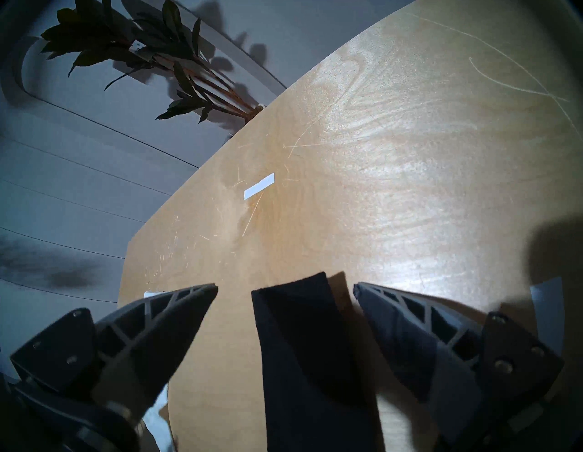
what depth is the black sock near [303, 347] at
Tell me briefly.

The depth of the black sock near [303, 347] is 11.9 cm.

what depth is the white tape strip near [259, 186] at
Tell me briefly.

The depth of the white tape strip near [259, 186] is 20.9 cm.

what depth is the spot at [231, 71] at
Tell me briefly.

The depth of the spot at [231, 71] is 124.8 cm.

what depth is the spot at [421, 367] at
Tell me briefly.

The depth of the spot at [421, 367] is 6.2 cm.

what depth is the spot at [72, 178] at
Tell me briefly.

The depth of the spot at [72, 178] is 168.3 cm.

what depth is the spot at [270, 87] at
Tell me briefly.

The depth of the spot at [270, 87] is 140.5 cm.

